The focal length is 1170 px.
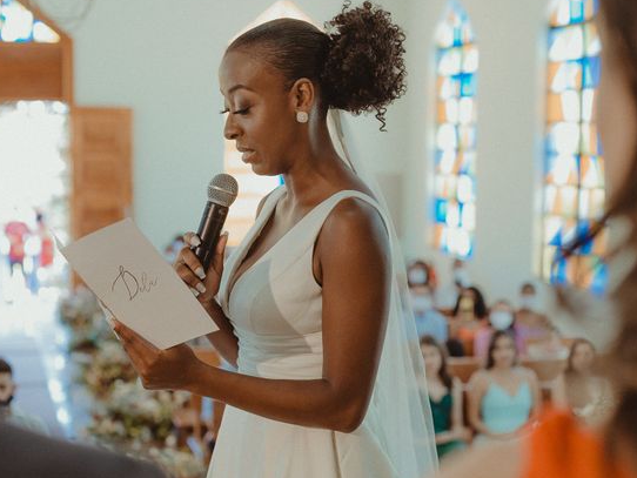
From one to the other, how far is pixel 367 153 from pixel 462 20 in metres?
2.63

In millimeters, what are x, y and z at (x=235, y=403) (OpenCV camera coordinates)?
(-156, 310, 2198)

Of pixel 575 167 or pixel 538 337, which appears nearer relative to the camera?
pixel 538 337

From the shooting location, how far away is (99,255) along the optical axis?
2155 mm

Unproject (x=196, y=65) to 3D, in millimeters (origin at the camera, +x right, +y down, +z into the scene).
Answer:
(-1653, -2364, 15884)

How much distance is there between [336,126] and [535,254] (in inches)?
426

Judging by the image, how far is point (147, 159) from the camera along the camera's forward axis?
15860mm

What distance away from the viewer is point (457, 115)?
15237 mm

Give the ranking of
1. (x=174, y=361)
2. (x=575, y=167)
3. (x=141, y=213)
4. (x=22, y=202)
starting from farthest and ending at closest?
1. (x=22, y=202)
2. (x=141, y=213)
3. (x=575, y=167)
4. (x=174, y=361)

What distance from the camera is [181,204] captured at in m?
15.9

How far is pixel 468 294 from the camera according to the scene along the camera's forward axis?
10852 mm

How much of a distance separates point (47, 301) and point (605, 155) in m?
17.8

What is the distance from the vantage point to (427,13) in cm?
1598

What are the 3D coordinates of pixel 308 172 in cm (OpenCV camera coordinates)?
(-2, -14, 238)

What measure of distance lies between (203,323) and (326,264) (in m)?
0.27

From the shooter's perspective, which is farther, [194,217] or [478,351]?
[194,217]

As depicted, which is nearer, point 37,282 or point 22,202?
point 37,282

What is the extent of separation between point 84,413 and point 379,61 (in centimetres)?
801

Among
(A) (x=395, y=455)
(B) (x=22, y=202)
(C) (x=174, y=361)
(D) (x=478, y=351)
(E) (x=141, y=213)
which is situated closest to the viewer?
(C) (x=174, y=361)

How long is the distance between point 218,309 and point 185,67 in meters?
13.6

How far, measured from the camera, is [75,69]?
15511 millimetres

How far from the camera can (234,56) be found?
7.61 feet

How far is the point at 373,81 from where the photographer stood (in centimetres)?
238
